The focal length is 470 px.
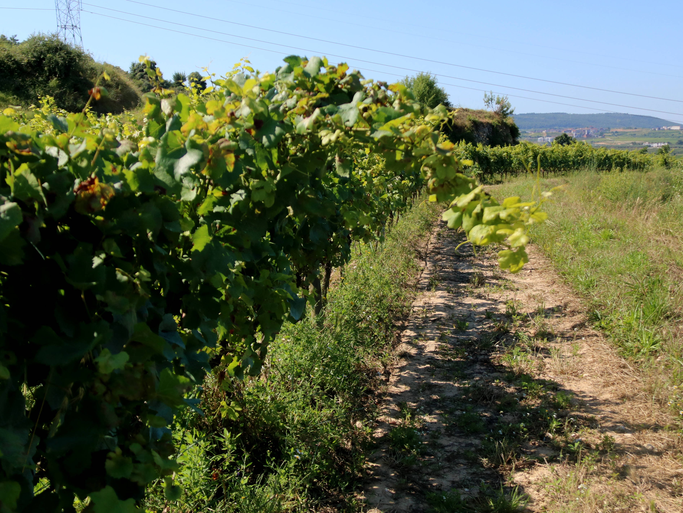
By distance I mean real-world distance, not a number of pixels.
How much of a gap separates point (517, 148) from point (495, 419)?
30038 millimetres

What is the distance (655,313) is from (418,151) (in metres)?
4.60

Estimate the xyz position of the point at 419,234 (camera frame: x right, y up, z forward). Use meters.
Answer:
(1.73, 0.49, 10.22)

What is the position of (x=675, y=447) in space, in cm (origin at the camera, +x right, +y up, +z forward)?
(238, -135, 324)

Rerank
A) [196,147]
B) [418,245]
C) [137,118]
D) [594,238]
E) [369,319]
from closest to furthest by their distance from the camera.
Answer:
[196,147] → [137,118] → [369,319] → [594,238] → [418,245]

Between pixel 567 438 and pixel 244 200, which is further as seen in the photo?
pixel 567 438

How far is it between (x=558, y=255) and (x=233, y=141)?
7.25 metres

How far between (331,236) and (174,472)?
70.5 inches

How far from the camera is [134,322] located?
1.08 metres

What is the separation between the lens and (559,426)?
139 inches

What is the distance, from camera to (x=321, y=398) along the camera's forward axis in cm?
340

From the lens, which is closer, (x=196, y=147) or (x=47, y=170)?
(x=47, y=170)

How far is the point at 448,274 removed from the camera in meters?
7.85

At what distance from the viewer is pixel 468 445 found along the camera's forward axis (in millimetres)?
3364

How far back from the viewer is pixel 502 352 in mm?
4833

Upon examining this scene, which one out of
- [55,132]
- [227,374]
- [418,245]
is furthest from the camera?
[418,245]

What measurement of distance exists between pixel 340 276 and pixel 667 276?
4018 mm

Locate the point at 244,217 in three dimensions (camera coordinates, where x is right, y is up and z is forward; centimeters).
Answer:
(-34, 14, 164)

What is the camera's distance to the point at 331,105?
1.46 meters

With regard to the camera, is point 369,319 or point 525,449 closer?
point 525,449

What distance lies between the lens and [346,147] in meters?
1.64

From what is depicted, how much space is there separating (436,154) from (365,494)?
91.4 inches

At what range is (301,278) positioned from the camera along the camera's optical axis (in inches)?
126
